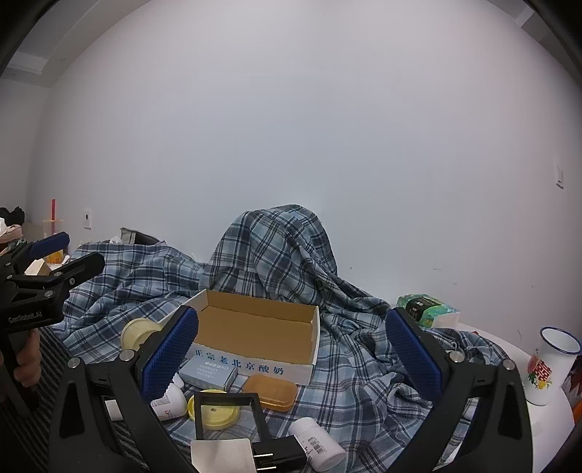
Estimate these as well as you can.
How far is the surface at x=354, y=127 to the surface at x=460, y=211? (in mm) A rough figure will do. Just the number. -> 378
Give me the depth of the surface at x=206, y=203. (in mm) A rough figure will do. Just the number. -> 611
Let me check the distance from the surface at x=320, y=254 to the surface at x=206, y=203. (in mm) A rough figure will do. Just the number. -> 364
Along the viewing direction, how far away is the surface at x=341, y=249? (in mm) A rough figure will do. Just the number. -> 564
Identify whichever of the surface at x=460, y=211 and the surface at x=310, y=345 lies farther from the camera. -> surface at x=460, y=211
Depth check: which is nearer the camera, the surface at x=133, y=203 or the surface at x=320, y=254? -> surface at x=320, y=254
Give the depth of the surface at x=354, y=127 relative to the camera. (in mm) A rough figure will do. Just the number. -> 517
